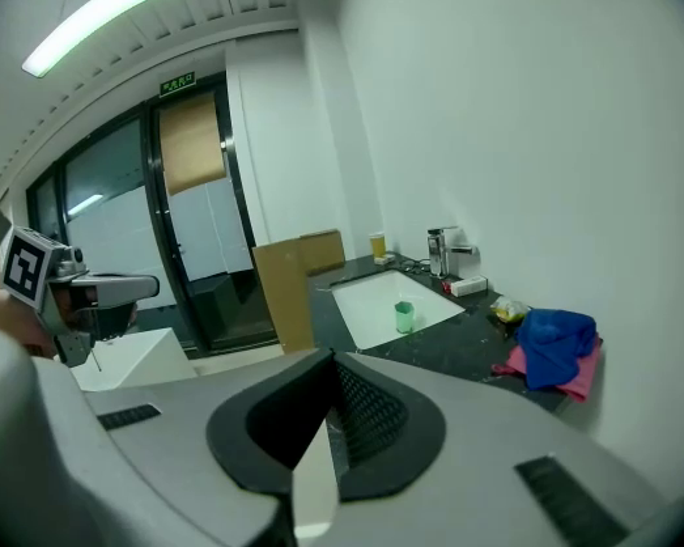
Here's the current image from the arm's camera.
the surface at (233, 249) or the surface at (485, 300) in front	The surface at (485, 300).
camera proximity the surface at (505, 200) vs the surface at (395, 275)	The surface at (505, 200).
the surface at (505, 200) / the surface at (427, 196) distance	32.4 cm.
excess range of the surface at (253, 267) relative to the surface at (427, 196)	97.5 cm.
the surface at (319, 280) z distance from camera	87.2 cm.
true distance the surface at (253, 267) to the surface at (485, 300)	167.8 cm.
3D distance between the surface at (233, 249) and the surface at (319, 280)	112.3 cm.
